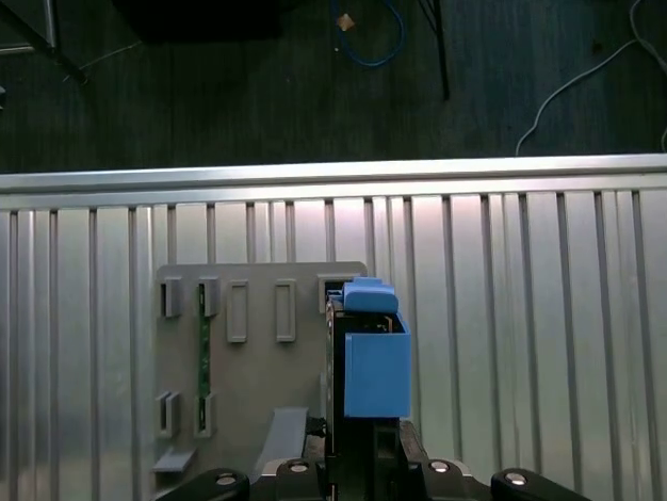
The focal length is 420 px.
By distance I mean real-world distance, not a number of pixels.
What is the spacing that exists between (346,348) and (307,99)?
1.249 m

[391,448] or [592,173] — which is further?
[592,173]

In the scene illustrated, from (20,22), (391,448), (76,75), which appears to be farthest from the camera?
(76,75)

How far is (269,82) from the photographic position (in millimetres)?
1277

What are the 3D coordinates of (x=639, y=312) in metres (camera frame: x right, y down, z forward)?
(0.313, 0.064, 0.423)

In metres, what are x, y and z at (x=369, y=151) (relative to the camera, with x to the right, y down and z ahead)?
(0.107, -0.295, 1.268)

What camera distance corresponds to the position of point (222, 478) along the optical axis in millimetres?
104

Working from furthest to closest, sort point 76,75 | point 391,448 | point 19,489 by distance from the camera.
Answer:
point 76,75 > point 19,489 > point 391,448

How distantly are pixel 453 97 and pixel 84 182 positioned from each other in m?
1.138

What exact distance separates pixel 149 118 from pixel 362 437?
1.344 meters

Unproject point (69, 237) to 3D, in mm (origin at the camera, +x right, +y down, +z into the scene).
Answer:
(-262, -13, 416)

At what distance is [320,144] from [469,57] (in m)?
0.538

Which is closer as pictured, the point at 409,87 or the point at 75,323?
the point at 75,323

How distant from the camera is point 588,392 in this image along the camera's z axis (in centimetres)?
41.7

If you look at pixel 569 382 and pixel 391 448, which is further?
pixel 569 382

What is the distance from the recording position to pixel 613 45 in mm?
1320

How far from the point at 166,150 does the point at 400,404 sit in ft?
4.231

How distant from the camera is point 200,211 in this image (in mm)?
420

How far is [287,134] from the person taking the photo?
1.266 metres

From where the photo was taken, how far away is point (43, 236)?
1.362 feet

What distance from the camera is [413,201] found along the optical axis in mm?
426

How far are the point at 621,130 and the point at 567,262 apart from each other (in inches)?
45.78

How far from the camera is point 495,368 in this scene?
0.417 m
